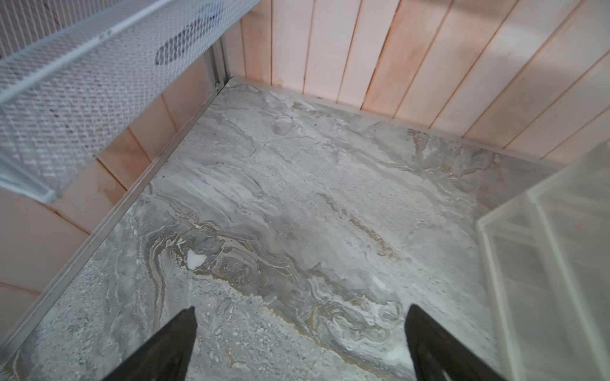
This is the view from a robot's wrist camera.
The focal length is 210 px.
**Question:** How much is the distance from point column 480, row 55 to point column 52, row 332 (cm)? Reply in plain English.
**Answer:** I'd say 58.0 centimeters.

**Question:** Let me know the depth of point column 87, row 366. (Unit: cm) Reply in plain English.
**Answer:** It's 17.3 centimeters away.

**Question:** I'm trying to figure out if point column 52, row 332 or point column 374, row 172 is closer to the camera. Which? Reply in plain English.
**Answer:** Pretty sure it's point column 52, row 332.

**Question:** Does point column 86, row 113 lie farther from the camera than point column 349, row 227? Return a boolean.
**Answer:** false

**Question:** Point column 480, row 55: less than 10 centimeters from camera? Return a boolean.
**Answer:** false

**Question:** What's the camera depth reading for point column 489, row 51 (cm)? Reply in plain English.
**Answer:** Roughly 30.6 centimeters from the viewpoint.

